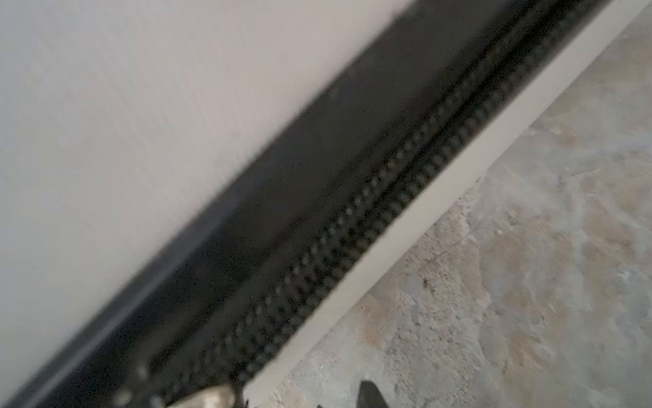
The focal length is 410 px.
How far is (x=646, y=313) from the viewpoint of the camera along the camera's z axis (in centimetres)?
14.7

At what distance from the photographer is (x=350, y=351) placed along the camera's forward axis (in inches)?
6.41

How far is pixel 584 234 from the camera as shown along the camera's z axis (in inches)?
6.21

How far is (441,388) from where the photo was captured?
153 millimetres

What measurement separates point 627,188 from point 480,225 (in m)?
0.05

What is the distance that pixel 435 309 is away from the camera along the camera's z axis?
161 mm

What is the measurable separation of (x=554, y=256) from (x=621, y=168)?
41 millimetres

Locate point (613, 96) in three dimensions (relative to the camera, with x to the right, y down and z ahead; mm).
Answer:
(111, -40, 169)

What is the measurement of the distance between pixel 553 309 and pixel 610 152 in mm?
60

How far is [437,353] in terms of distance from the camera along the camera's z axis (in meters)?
0.16

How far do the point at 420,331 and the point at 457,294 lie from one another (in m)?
0.02

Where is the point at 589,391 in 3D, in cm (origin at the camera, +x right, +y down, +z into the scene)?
(8.4, 5.5, 14.5)

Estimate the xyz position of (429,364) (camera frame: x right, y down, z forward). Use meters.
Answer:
(0.036, 0.053, 0.156)

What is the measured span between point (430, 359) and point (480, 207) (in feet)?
0.19

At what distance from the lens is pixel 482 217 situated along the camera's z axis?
0.17 meters

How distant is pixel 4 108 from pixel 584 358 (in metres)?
0.17

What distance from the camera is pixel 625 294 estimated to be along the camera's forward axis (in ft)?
0.49

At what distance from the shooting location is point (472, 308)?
158 millimetres
